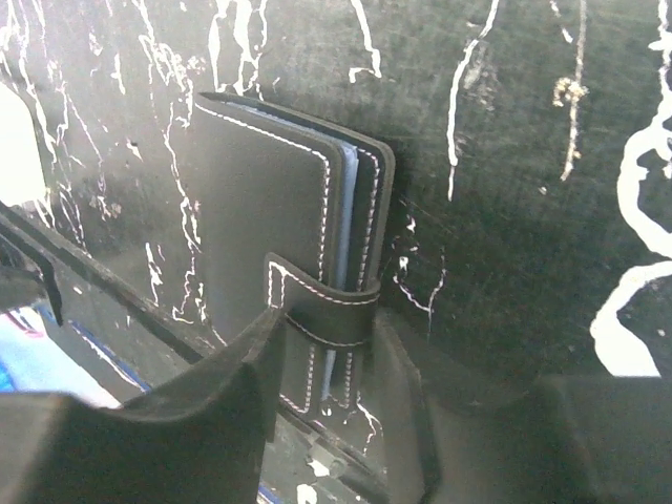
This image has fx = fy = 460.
The camera is separated from the spot at (500, 209) by 11.8cm.
The spot at (533, 104) lies at roughly 10.4cm from the camera.
Of the spot at (418, 91) and the spot at (7, 303), the more remote from the camera is the spot at (7, 303).
Of the two, the spot at (257, 402) and the spot at (194, 359), the farther is the spot at (194, 359).
The spot at (58, 414) lies at roughly 3.3cm from the camera.
